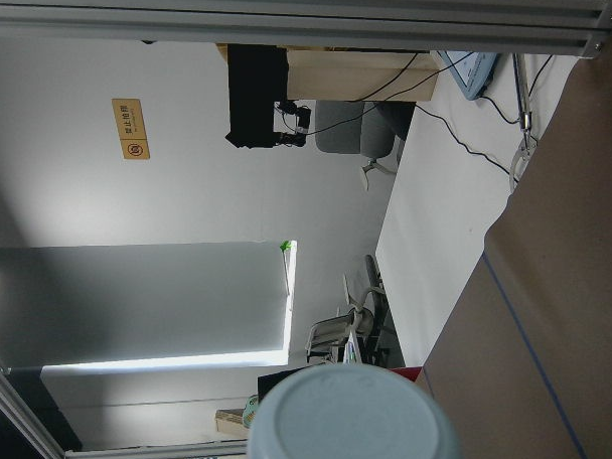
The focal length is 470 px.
- Does the spot at pixel [600, 185] or the spot at pixel [356, 73] sit farther from the camera?
= spot at pixel [356, 73]
- Could you estimate how far the spot at pixel [574, 48] is from the camera? (in centimetres) Round it.
= 52
- From the camera's point of view, is the spot at pixel [433, 296] or the spot at pixel [237, 22] farther away?
= spot at pixel [433, 296]
- What distance is the spot at pixel [447, 246] from the camera at? (in centimetres) Round it.
= 119
- If you stretched a string from the spot at pixel [574, 48] straight to the spot at pixel [600, 185], how long would it be? (in centimetres) Round it.
= 16
